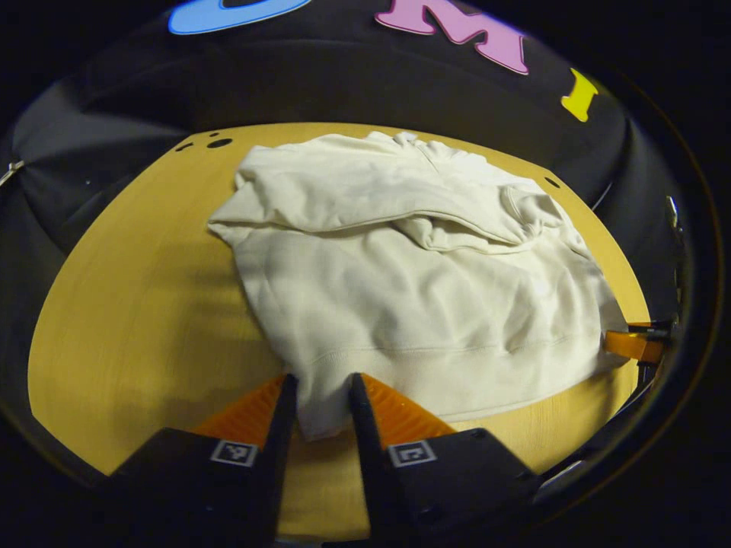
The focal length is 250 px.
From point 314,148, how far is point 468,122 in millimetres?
406

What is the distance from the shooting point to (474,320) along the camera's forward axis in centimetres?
16.9

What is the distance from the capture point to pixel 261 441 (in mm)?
62

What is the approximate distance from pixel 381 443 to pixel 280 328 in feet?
0.350

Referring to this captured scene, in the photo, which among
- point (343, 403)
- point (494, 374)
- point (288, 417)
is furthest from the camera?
point (494, 374)

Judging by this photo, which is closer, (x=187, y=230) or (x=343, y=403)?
(x=343, y=403)

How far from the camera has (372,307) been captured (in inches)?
6.40

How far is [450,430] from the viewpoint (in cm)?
7.6

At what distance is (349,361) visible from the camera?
13.8cm

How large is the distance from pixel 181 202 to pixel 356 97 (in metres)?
0.427

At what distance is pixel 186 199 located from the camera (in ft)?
0.787

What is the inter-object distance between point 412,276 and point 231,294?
0.144 metres

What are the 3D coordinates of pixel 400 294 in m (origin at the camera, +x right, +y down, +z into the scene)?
(0.025, 0.017, 0.172)

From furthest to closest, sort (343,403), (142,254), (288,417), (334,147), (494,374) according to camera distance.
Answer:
(334,147) > (142,254) > (494,374) > (343,403) > (288,417)

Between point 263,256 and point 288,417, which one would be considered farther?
point 263,256

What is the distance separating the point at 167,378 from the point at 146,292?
0.097 meters

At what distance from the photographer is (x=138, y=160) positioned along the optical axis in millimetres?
334

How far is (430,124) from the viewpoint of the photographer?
471 mm

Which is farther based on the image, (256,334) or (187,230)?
(187,230)

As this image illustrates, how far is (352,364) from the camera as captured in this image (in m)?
0.138

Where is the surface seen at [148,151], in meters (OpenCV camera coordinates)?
(-0.504, -0.356, 0.339)

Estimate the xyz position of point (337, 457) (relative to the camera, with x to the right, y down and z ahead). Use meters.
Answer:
(-0.010, 0.128, 0.109)

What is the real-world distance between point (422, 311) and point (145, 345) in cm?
21.8
